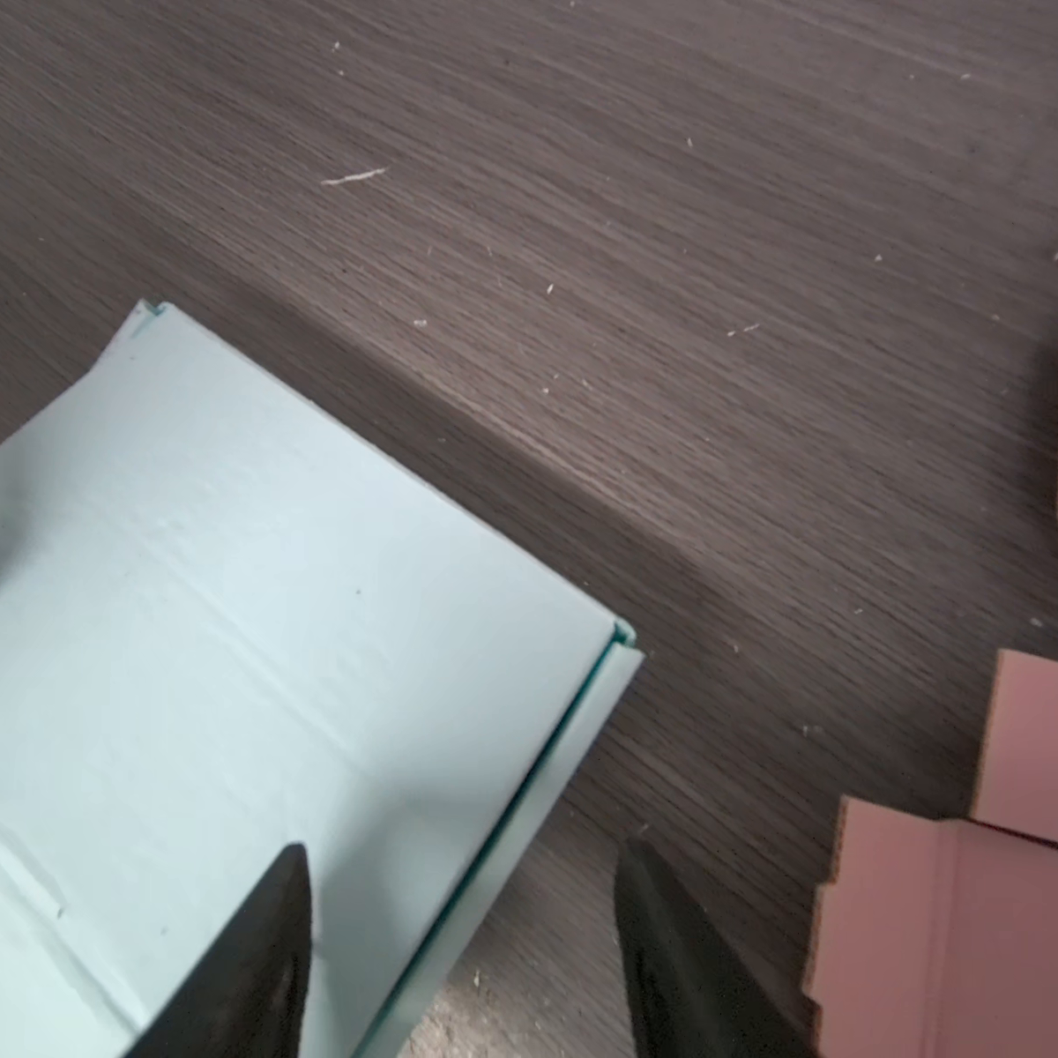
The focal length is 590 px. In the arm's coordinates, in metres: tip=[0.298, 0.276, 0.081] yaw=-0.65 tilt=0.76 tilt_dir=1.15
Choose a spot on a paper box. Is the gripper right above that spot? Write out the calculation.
Paper box: at (209, 642)
Spot straight below the gripper: (480, 849)
Gap right in the image ≈ -0.054 m
Gap up in the image ≈ 0.036 m
Image right, in the arm's axes = (cos(yaw), sin(yaw)) = (cos(-0.65), sin(-0.65)) = (0.796, -0.605)
Image up, in the arm's axes = (-sin(yaw), cos(yaw)) = (0.605, 0.796)
Move = gap right × image right + gap up × image up = -0.054 × (0.796, -0.605) + 0.036 × (0.605, 0.796) = (-0.021, 0.061) m
Goal = tip + move = (0.298, 0.276) + (-0.021, 0.061) = (0.277, 0.337) m
Length of the move = √((-0.021)² + 0.061²) = 0.065 m
Lined up (within 0.02 m)? 0.065 ≥ 0.02, so no
